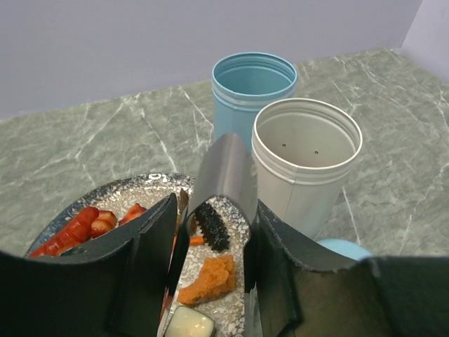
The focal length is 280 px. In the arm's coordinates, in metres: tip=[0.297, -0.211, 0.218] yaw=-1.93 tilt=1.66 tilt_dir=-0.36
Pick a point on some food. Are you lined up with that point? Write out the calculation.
Food: pixel (215, 281)
Spot straight below the gripper: (214, 315)
Error right in the image ≈ 0.000 m
Error up in the image ≈ 0.025 m
Image right, in the arm's axes = (cos(yaw), sin(yaw)) = (cos(-1.93), sin(-1.93)) = (-0.352, -0.936)
Image up, in the arm's axes = (-sin(yaw), cos(yaw)) = (0.936, -0.352)
Move = error right × image right + error up × image up = 0.000 × (-0.352, -0.936) + 0.025 × (0.936, -0.352) = (0.023, -0.009) m
New position = tip + move = (0.297, -0.211) + (0.023, -0.009) = (0.320, -0.220) m
Length of the move = √(0.023² + (-0.009)²) = 0.025 m
Lined up (within 0.02 m)? 0.025 ≥ 0.02, so no
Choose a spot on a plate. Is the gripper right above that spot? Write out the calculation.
Plate: pixel (144, 189)
Spot straight below the gripper: (214, 315)
Error right in the image ≈ -0.107 m
Error up in the image ≈ 0.164 m
Image right, in the arm's axes = (cos(yaw), sin(yaw)) = (cos(-1.93), sin(-1.93)) = (-0.352, -0.936)
Image up, in the arm's axes = (-sin(yaw), cos(yaw)) = (0.936, -0.352)
Move = error right × image right + error up × image up = -0.107 × (-0.352, -0.936) + 0.164 × (0.936, -0.352) = (0.191, 0.042) m
New position = tip + move = (0.297, -0.211) + (0.191, 0.042) = (0.488, -0.169) m
Length of the move = √(0.191² + 0.042²) = 0.196 m
Lined up (within 0.02 m)? 0.196 ≥ 0.02, so no
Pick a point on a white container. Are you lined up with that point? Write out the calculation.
White container: pixel (306, 142)
Spot straight below the gripper: (214, 315)
Error right in the image ≈ 0.107 m
Error up in the image ≈ 0.171 m
Image right, in the arm's axes = (cos(yaw), sin(yaw)) = (cos(-1.93), sin(-1.93)) = (-0.352, -0.936)
Image up, in the arm's axes = (-sin(yaw), cos(yaw)) = (0.936, -0.352)
Move = error right × image right + error up × image up = 0.107 × (-0.352, -0.936) + 0.171 × (0.936, -0.352) = (0.122, -0.160) m
New position = tip + move = (0.297, -0.211) + (0.122, -0.160) = (0.419, -0.371) m
Length of the move = √(0.122² + (-0.160)²) = 0.201 m
Lined up (within 0.02 m)? 0.201 ≥ 0.02, so no
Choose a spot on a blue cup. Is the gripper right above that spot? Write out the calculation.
Blue cup: pixel (248, 80)
Spot straight below the gripper: (214, 315)
Error right in the image ≈ 0.039 m
Error up in the image ≈ 0.276 m
Image right, in the arm's axes = (cos(yaw), sin(yaw)) = (cos(-1.93), sin(-1.93)) = (-0.352, -0.936)
Image up, in the arm's axes = (-sin(yaw), cos(yaw)) = (0.936, -0.352)
Move = error right × image right + error up × image up = 0.039 × (-0.352, -0.936) + 0.276 × (0.936, -0.352) = (0.245, -0.134) m
New position = tip + move = (0.297, -0.211) + (0.245, -0.134) = (0.542, -0.345) m
Length of the move = √(0.245² + (-0.134)²) = 0.279 m
Lined up (within 0.02 m)? 0.279 ≥ 0.02, so no
